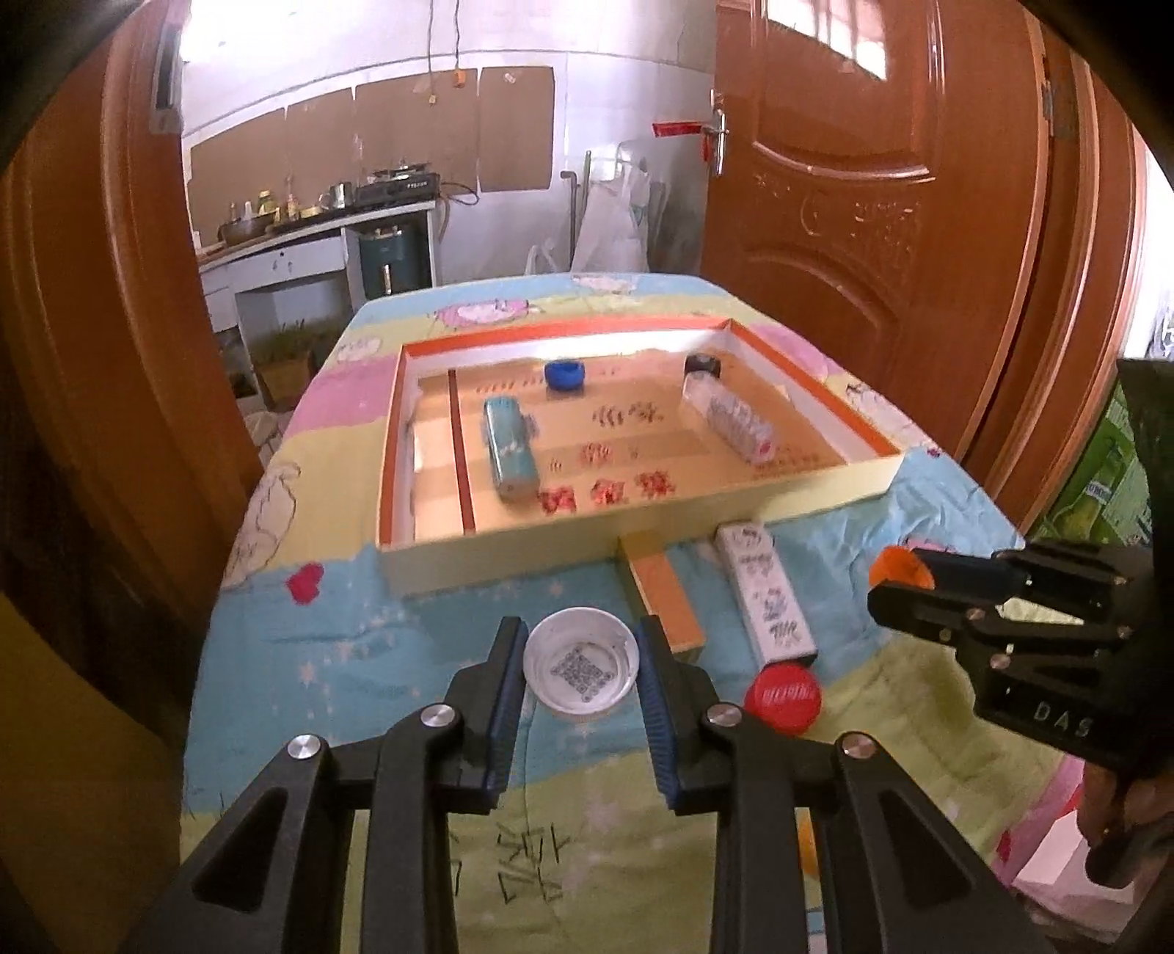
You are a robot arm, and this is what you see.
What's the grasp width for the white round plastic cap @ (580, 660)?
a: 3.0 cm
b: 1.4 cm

a: 3.0 cm

